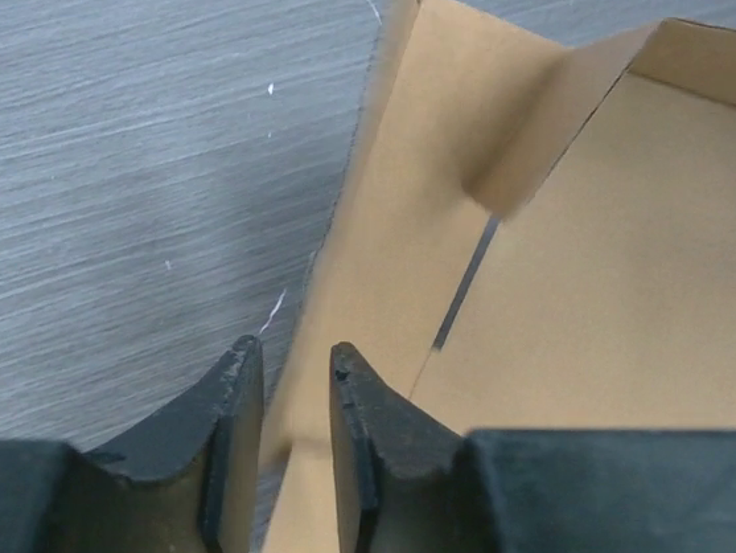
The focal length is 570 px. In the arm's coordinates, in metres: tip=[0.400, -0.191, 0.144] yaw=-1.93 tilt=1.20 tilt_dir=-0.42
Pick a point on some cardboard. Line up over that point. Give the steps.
Cardboard: pixel (654, 308)
Spot straight below the gripper: (259, 408)
Error right in the picture ~ 0.148 m
Error up in the picture ~ 0.030 m
Picture right, in the arm's axes = (cos(yaw), sin(yaw)) = (cos(-1.93), sin(-1.93)) = (-0.352, -0.936)
Picture up, in the arm's axes = (-sin(yaw), cos(yaw)) = (0.936, -0.352)
Move = error right * picture right + error up * picture up = 0.148 * (-0.352, -0.936) + 0.030 * (0.936, -0.352) = (-0.024, -0.149) m
New position = tip + move = (0.400, -0.191) + (-0.024, -0.149) = (0.376, -0.340) m
Distance to move = sqrt((-0.024)**2 + (-0.149)**2) = 0.151 m
Lined up to begin with (within 0.02 m)? 0.151 >= 0.02, so no
